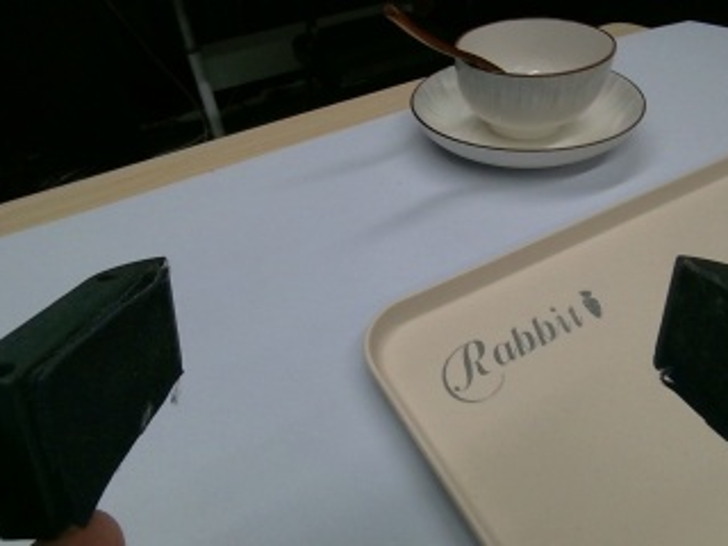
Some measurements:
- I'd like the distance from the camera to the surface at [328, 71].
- About 47.1 in from the camera.
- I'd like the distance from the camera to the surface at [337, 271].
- About 12.1 in from the camera.
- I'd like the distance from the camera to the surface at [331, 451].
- About 8.6 in from the camera.
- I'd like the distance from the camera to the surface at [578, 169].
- About 14.4 in from the camera.
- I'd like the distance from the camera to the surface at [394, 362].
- About 9.8 in from the camera.
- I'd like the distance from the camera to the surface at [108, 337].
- About 2.9 in from the camera.
